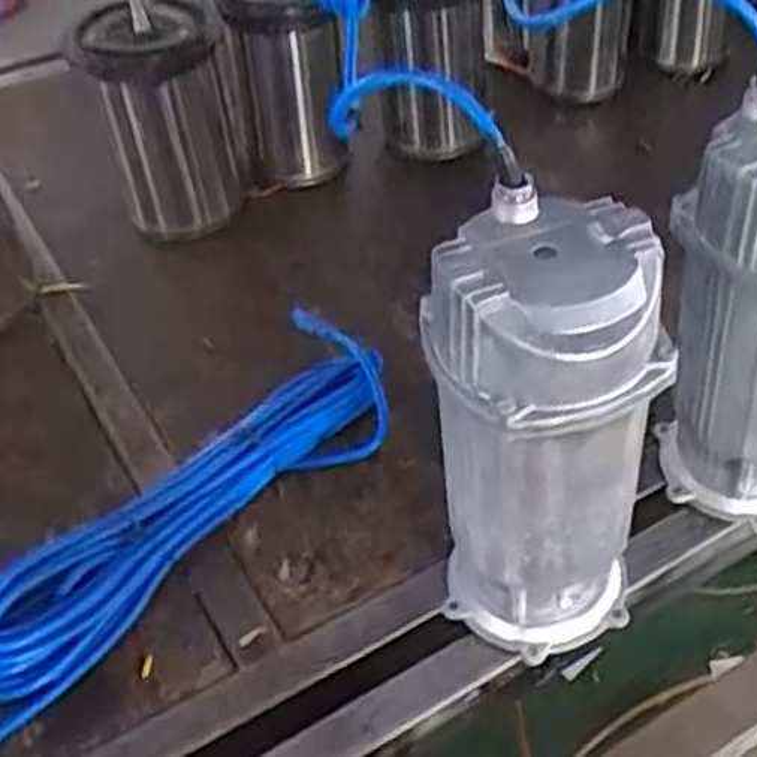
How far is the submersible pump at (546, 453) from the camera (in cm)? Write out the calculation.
Opposite edges: (530, 179), (570, 651)
Actual size ~ 29.7 cm
Size in pixels = sqrt((570 - 530)**2 + (651 - 179)**2) = 474 px
Focal length ~ 1050 px
Distance = focal length * actual size / size in pixels = 1050 * 29.7 / 474 = 65.8 cm
